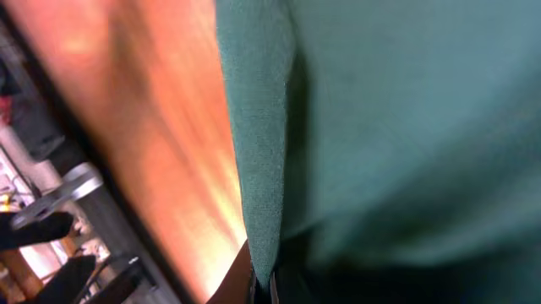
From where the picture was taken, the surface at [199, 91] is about 0.20 m away.
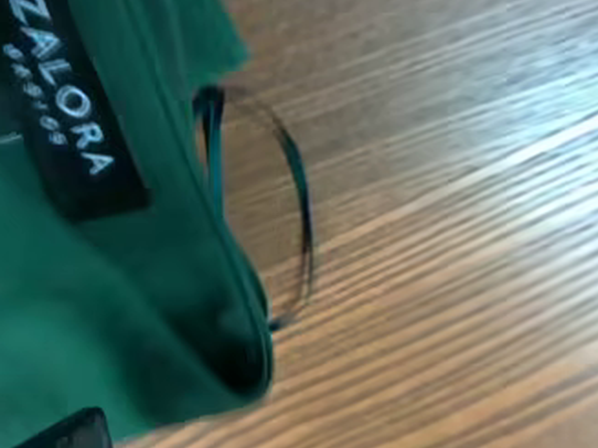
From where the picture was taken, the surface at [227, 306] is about 0.19 m away.
